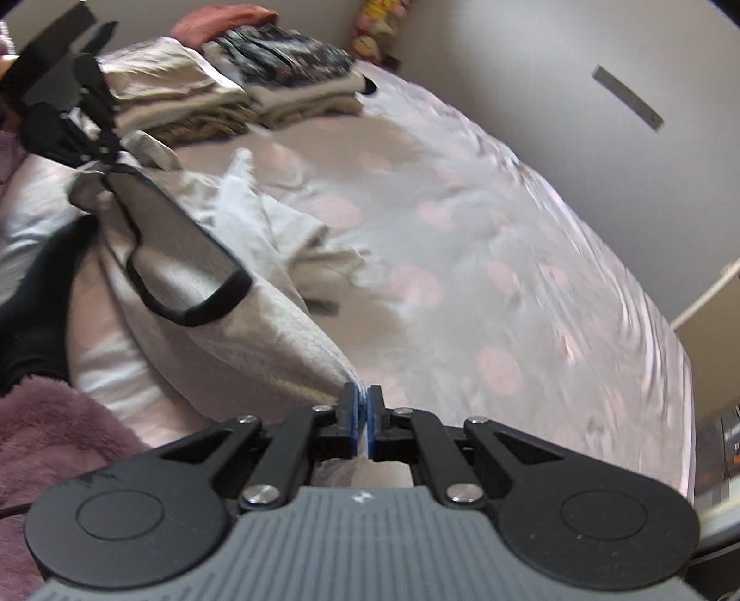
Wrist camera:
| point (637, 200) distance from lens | 127.6 cm. |
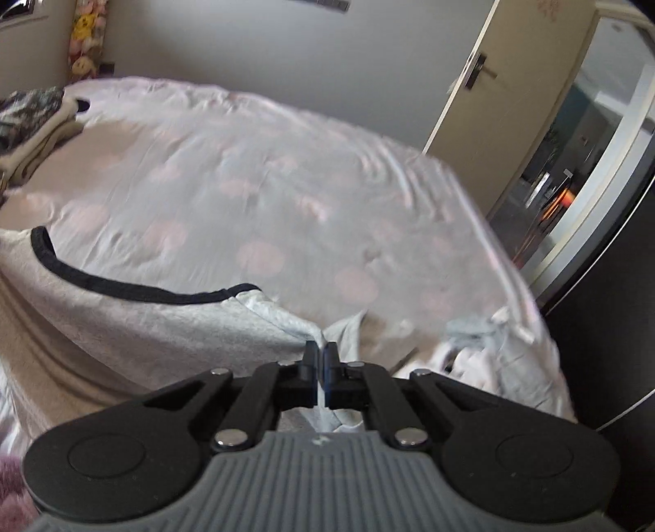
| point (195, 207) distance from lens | 48.1 cm. |
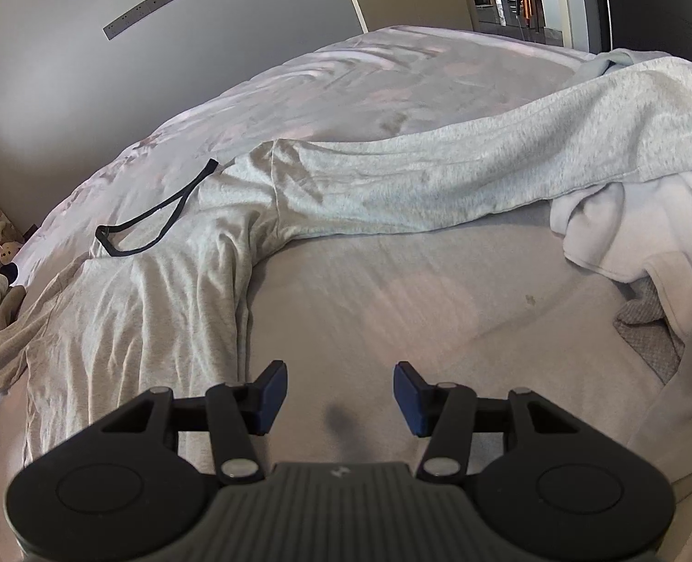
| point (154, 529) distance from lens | 3.6 cm. |
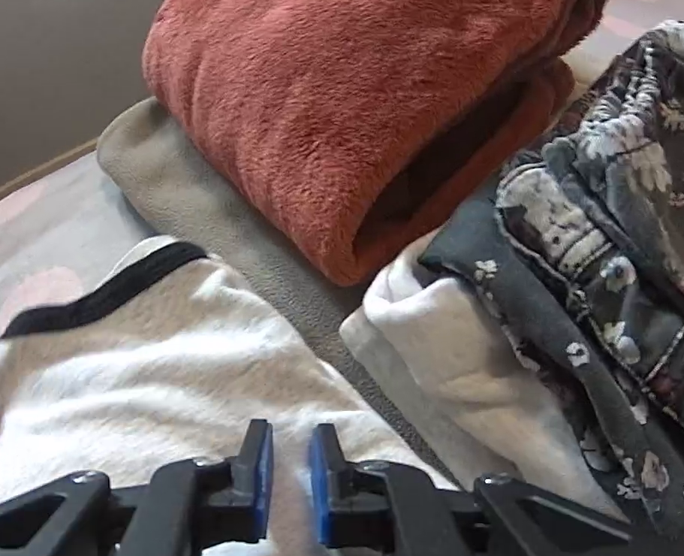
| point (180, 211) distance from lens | 32.1 cm. |
